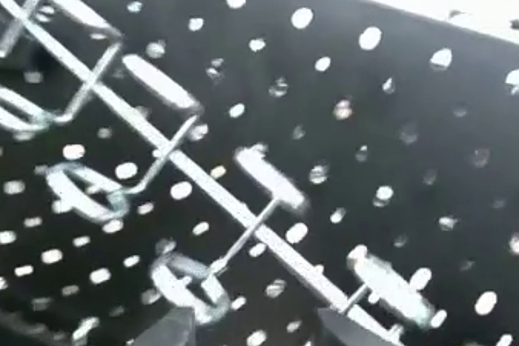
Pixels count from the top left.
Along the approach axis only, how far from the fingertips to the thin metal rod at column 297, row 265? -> 93 mm
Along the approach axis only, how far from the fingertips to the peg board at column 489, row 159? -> 80 mm
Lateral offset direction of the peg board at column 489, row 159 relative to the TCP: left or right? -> right
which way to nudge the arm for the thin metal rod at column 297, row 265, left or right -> right
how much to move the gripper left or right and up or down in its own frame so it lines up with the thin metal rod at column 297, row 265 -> 25 mm to the right / 26 mm down
